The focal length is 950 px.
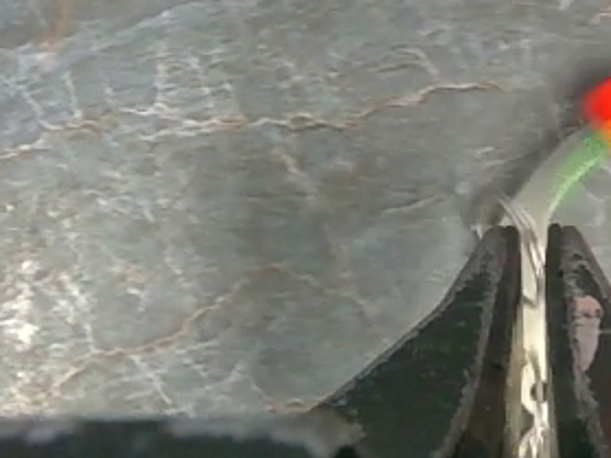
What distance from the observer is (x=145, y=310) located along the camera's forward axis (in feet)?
0.604

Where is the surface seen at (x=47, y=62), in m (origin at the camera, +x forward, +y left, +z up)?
(0.182, 0.044, 0.030)

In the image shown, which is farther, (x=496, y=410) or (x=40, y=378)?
(x=40, y=378)

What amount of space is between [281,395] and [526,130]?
70 mm

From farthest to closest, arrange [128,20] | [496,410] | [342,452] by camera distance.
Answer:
[128,20], [496,410], [342,452]

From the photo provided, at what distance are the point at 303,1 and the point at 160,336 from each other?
67 millimetres

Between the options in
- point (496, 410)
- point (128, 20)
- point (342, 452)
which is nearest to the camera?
point (342, 452)

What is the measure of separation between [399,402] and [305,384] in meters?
0.105

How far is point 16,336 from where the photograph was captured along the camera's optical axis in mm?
183

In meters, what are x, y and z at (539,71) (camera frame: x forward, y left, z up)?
(0.188, -0.047, 0.032)

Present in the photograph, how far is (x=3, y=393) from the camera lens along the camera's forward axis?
0.183m

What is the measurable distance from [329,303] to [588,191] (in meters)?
0.057

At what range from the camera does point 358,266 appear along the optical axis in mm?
187

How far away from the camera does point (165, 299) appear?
0.184 metres

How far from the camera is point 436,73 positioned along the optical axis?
18.6 cm

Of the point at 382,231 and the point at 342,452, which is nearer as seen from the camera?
the point at 342,452

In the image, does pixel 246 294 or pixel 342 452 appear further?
pixel 246 294

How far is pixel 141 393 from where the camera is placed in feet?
0.606

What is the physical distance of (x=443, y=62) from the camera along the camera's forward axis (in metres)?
0.186

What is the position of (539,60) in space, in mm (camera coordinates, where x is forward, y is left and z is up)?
(188, -47, 34)

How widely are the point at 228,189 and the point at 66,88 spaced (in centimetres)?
3.3

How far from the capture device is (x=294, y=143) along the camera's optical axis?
185mm

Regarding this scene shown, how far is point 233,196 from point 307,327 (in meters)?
0.028
